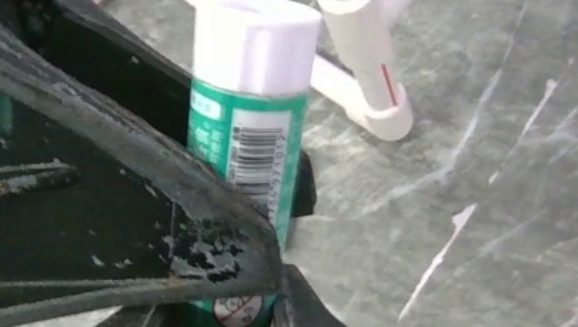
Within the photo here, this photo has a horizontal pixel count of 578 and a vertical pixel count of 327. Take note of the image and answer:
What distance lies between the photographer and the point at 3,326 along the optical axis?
4.30 inches

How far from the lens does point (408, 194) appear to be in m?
0.473

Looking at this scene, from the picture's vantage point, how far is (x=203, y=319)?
0.117m

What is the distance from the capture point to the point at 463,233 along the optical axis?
44.8cm

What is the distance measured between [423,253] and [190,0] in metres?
0.333

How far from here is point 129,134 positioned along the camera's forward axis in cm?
10.0

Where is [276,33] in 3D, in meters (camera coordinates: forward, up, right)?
(0.099, 0.020, -0.002)

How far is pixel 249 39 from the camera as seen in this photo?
3.91 inches

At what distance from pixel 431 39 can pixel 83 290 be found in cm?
45.9

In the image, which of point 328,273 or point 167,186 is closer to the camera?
point 167,186

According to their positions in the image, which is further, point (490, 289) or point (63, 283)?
point (490, 289)

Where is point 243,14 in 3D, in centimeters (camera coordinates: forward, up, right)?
(9.9, 2.3, -0.7)

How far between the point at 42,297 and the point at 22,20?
0.051m

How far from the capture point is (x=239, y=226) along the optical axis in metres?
0.106

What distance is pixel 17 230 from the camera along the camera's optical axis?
110mm

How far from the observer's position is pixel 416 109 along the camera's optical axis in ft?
1.647

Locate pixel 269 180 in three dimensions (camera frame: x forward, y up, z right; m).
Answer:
(0.109, -0.003, -0.004)

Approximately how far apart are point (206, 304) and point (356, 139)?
40.0 centimetres

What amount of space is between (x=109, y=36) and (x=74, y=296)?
0.048 metres

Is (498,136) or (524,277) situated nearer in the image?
(524,277)

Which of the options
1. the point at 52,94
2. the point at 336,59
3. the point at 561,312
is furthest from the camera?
the point at 336,59

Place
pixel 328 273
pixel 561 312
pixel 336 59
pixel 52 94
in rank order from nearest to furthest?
1. pixel 52 94
2. pixel 561 312
3. pixel 328 273
4. pixel 336 59
